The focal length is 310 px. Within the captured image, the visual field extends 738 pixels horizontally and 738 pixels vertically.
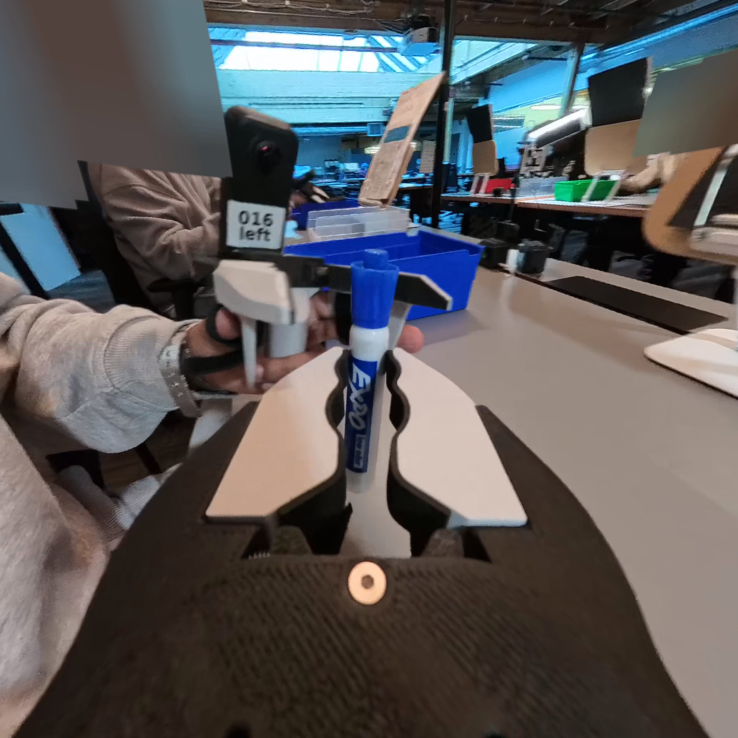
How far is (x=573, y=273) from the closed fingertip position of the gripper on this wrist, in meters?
0.718

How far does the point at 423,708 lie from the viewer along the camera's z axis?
39mm

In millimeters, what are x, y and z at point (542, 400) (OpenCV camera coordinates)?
(178, 33, 319)

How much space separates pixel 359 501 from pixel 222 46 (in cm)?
724.6

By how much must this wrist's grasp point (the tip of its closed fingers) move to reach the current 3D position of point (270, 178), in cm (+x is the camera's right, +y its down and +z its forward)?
(-6.5, -11.9, 5.9)

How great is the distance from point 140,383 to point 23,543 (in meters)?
0.123

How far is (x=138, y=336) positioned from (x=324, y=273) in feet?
0.579

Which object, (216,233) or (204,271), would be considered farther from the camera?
(216,233)

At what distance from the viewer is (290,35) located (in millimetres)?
4835

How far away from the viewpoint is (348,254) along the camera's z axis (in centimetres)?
61.0

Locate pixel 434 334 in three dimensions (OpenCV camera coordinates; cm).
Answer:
(9.7, -5.1, 46.2)

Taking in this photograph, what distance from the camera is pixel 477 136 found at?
2436 mm

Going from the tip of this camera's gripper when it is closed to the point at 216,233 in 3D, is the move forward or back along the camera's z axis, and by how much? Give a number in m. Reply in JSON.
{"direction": "forward", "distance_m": 0.745}

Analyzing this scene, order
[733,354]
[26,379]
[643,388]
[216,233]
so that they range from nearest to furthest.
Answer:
[26,379]
[643,388]
[733,354]
[216,233]

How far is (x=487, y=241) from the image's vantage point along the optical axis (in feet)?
2.383

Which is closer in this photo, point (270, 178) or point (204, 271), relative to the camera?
point (204, 271)

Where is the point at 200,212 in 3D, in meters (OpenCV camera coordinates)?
(-0.483, -0.447, 0.885)

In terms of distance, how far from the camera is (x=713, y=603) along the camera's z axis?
16.9 centimetres

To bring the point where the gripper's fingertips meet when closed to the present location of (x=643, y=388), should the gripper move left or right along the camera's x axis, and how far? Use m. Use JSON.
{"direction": "right", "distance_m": 0.290}

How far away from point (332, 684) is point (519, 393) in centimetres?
33.6

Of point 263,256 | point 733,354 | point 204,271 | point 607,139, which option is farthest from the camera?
point 607,139

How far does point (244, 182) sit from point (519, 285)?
57.8cm

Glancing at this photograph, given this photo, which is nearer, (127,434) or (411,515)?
(411,515)

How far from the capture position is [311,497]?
68 mm

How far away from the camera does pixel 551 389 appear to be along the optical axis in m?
0.335

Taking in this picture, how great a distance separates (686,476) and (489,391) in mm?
160

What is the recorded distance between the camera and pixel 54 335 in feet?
0.868
